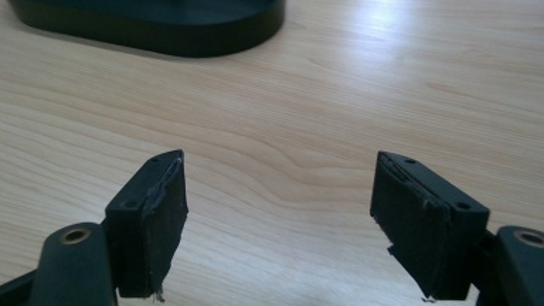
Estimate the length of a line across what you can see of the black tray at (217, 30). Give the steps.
Actual size ≈ 25.0 cm
Edges: (21, 20), (282, 20)
Size in the image = 282 - 21 = 261 px
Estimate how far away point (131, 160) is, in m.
0.191
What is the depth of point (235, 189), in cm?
17.7
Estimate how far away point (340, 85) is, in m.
0.234
